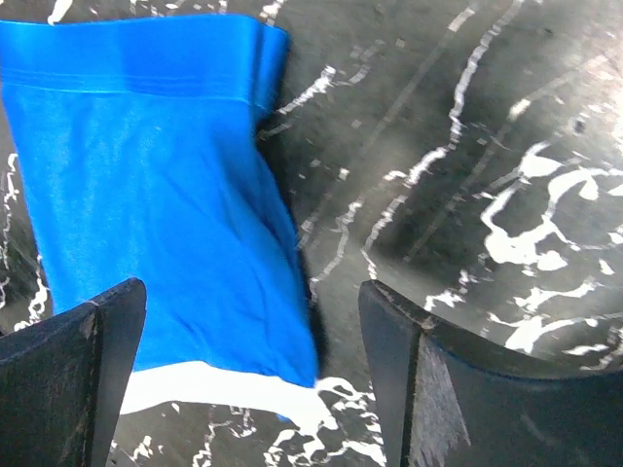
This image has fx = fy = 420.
greater camera distance (the spot at pixel (x=390, y=318), the spot at pixel (x=516, y=200)): spot at pixel (x=516, y=200)
greater camera distance (the spot at pixel (x=586, y=33), the spot at pixel (x=91, y=106)): spot at pixel (x=91, y=106)
greater camera distance (the spot at pixel (x=320, y=323), the spot at pixel (x=69, y=293)): spot at pixel (x=69, y=293)
distance camera to the spot at pixel (x=114, y=338) (inches): 4.5
